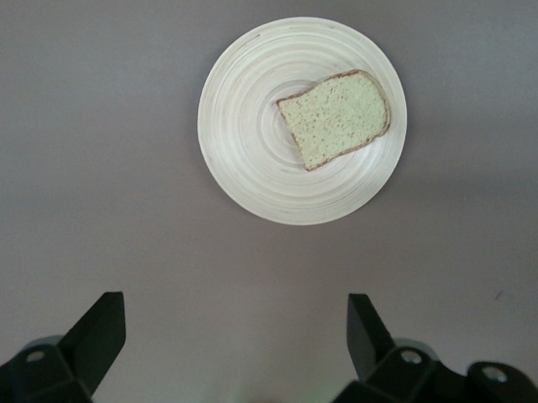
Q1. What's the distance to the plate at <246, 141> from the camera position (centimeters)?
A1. 58.3 cm

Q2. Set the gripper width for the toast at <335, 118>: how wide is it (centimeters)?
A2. 14.1 cm

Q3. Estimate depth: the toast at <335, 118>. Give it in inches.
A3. 21.6 in

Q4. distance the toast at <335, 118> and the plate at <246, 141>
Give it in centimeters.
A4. 13.7 cm

